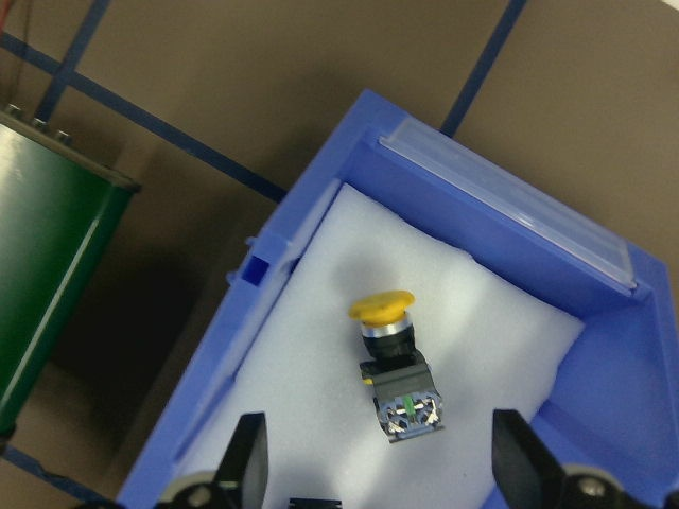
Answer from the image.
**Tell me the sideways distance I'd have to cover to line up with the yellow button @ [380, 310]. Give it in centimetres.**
Roughly 1.0 centimetres to the right for the yellow button @ [380, 310].

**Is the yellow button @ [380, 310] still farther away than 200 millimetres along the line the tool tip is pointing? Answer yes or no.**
No.

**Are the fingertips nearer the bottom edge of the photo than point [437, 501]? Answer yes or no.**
No.

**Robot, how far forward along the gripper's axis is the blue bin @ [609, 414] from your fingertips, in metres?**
Approximately 0.101 metres.

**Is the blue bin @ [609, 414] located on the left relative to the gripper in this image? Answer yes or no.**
No.

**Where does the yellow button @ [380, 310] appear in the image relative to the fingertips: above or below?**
The yellow button @ [380, 310] appears above the fingertips in the image.

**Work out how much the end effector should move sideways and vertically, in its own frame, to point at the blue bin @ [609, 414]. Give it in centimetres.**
The in-plane displacement from the gripper axis to the blue bin @ [609, 414] amounts to 13.2 centimetres to the right and 3.7 centimetres down.

